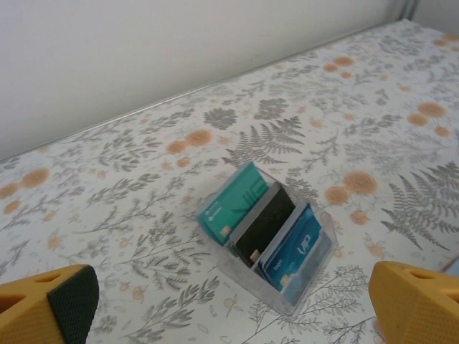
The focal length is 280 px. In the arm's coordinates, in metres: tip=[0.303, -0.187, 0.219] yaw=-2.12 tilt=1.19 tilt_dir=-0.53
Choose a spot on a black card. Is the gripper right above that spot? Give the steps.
Black card: pixel (264, 223)
Going straight down, the gripper lands: below the picture
Gap right in the picture ≈ 0.022 m
Gap up in the picture ≈ 0.120 m
Picture right, in the arm's axes = (cos(yaw), sin(yaw)) = (cos(-2.12), sin(-2.12)) = (-0.522, -0.853)
Picture up, in the arm's axes = (-sin(yaw), cos(yaw)) = (0.853, -0.522)
Move = gap right × picture right + gap up × picture up = 0.022 × (-0.522, -0.853) + 0.120 × (0.853, -0.522) = (0.091, -0.081) m
Goal = tip + move = (0.303, -0.187) + (0.091, -0.081) = (0.394, -0.268) m
Distance to move = √(0.091² + (-0.081)²) = 0.122 m
Lined up (within 0.02 m)? 0.122 ≥ 0.02, so no
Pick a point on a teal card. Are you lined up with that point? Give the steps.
Teal card: pixel (233, 203)
Going straight down, the gripper lands: below the picture
Gap right in the picture ≈ -0.008 m
Gap up in the picture ≈ 0.139 m
Picture right, in the arm's axes = (cos(yaw), sin(yaw)) = (cos(-2.12), sin(-2.12)) = (-0.522, -0.853)
Picture up, in the arm's axes = (-sin(yaw), cos(yaw)) = (0.853, -0.522)
Move = gap right × picture right + gap up × picture up = -0.008 × (-0.522, -0.853) + 0.139 × (0.853, -0.522) = (0.123, -0.066) m
Goal = tip + move = (0.303, -0.187) + (0.123, -0.066) = (0.426, -0.253) m
Distance to move = √(0.123² + (-0.066)²) = 0.140 m
Lined up (within 0.02 m)? 0.140 ≥ 0.02, so no
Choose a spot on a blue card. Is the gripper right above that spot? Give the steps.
Blue card: pixel (295, 247)
Going straight down, the gripper lands: below the picture
Gap right in the picture ≈ 0.052 m
Gap up in the picture ≈ 0.100 m
Picture right, in the arm's axes = (cos(yaw), sin(yaw)) = (cos(-2.12), sin(-2.12)) = (-0.522, -0.853)
Picture up, in the arm's axes = (-sin(yaw), cos(yaw)) = (0.853, -0.522)
Move = gap right × picture right + gap up × picture up = 0.052 × (-0.522, -0.853) + 0.100 × (0.853, -0.522) = (0.058, -0.097) m
Goal = tip + move = (0.303, -0.187) + (0.058, -0.097) = (0.361, -0.284) m
Distance to move = √(0.058² + (-0.097)²) = 0.113 m
Lined up (within 0.02 m)? 0.113 ≥ 0.02, so no
